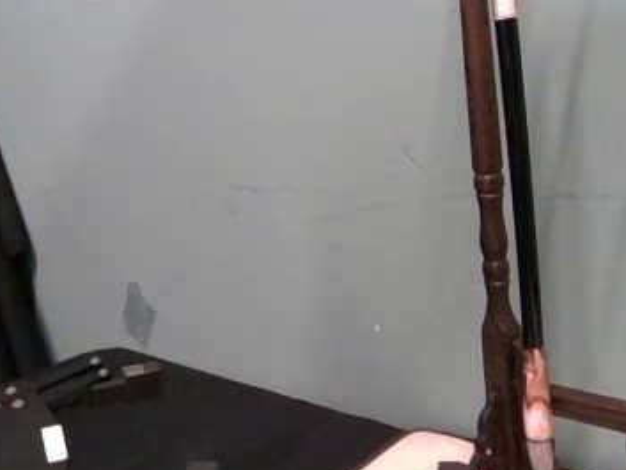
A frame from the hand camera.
Find the depth of the spot at pixel column 531, row 229. Roughly is fine. Tell me briefly.

Maybe 29 centimeters.

Find the depth of the spot at pixel column 422, row 417. Roughly is fine. Tell me briefly.

Maybe 51 centimeters.

Find the depth of the spot at pixel column 233, row 398. Roughly is fine. Tell me briefly.

Maybe 61 centimeters.

Find the depth of the spot at pixel column 547, row 174. Roughly is fine. Tell me briefly.

Maybe 40 centimeters.

Find the depth of the spot at pixel column 376, row 256. Roughly is fine. Tell me briefly.

Maybe 50 centimeters.

Find the depth of the spot at pixel column 483, row 77. Roughly is fine. Tell me briefly.

Maybe 30 centimeters.

